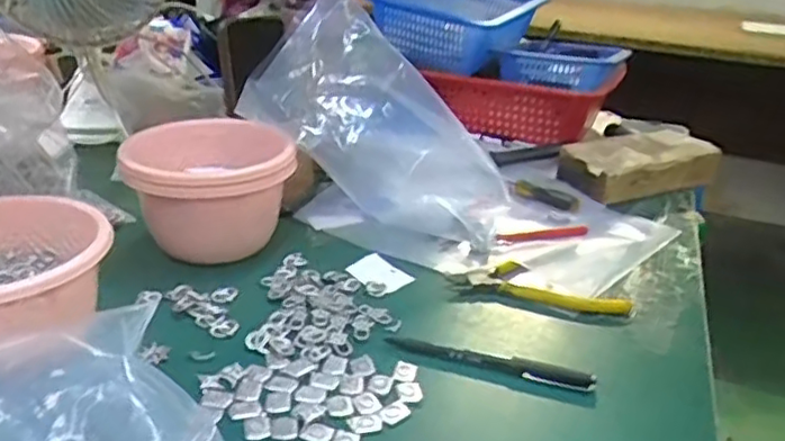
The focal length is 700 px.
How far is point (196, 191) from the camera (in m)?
0.597
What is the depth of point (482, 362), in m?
0.502
